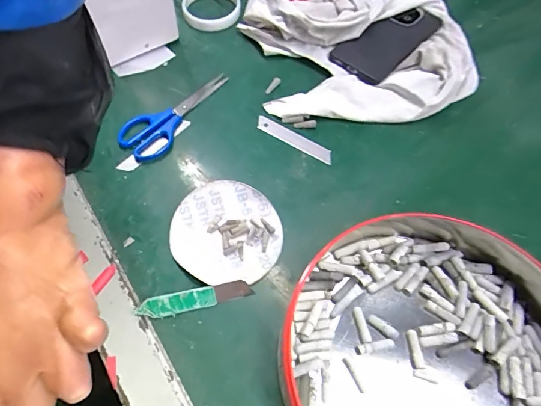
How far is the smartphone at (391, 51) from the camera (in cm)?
55.6
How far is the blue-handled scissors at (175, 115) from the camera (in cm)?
52.1
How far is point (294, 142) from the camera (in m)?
0.495
